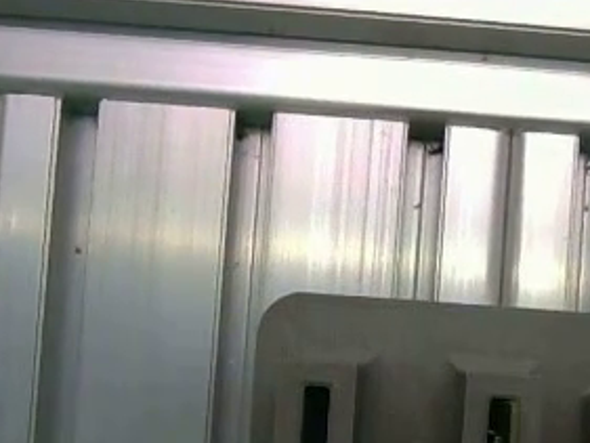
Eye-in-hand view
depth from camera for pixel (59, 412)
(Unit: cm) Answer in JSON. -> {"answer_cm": 19.8}
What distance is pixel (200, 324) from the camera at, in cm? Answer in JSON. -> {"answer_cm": 19.5}
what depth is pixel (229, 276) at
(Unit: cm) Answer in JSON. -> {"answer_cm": 19.9}
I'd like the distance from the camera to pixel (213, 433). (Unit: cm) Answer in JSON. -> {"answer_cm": 19.2}
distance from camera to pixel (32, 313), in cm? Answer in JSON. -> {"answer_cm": 20.1}
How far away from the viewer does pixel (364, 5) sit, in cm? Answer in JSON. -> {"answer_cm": 20.1}
